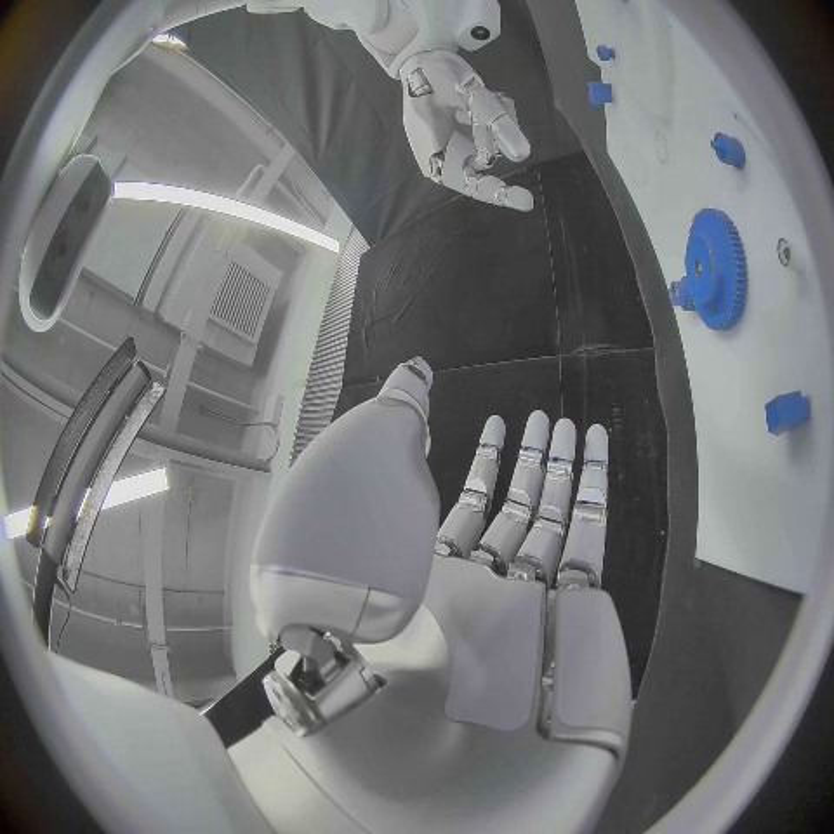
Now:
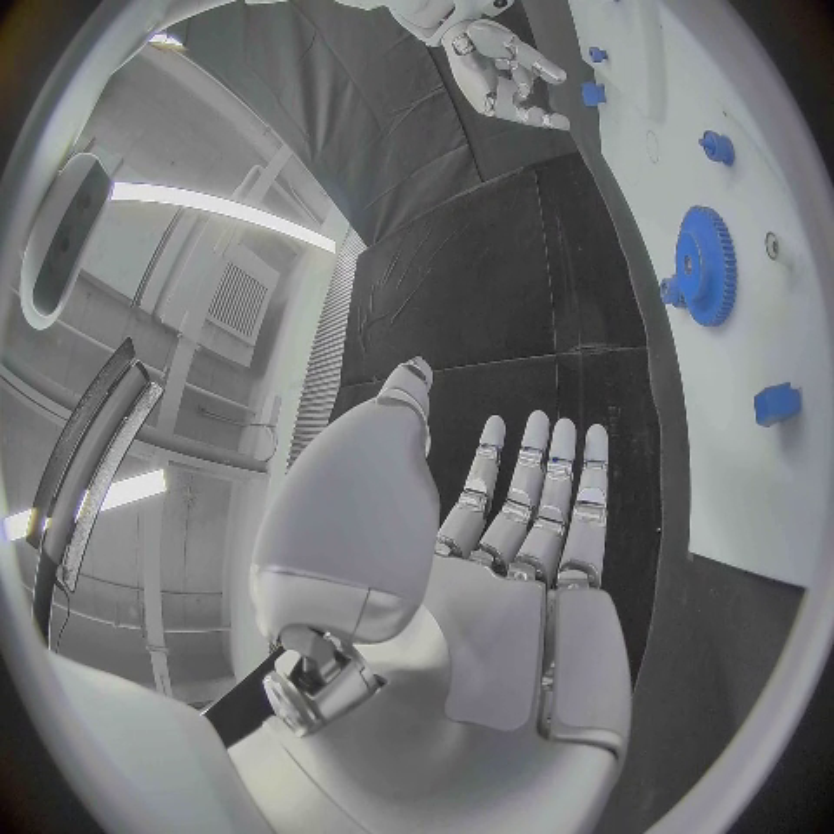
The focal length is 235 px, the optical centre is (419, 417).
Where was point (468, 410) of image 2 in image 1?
[469, 411]
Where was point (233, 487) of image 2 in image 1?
[235, 486]
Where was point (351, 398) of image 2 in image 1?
[353, 398]
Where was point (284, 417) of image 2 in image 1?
[286, 417]
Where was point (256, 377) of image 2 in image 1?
[258, 377]
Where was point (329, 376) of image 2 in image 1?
[330, 376]
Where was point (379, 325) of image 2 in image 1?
[382, 325]
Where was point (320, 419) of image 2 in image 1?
[322, 419]
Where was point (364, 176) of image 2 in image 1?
[366, 176]
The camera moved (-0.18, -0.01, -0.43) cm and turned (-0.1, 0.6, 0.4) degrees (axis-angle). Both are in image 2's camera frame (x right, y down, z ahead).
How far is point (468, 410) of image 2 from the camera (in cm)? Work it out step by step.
In image 1: (469, 411)
Lens distortion: small
Without the rotation = (469, 411) rotated by (0.1, -0.6, -0.4) degrees = (466, 410)
Shift in x = 466 - 468 = -2 px, too small to triangulate
Estimated depth ~ 74.7 cm
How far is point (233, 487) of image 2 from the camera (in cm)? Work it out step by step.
In image 1: (235, 486)
Lens distortion: too large to triangulate
Estimated depth ~ 199.2 cm
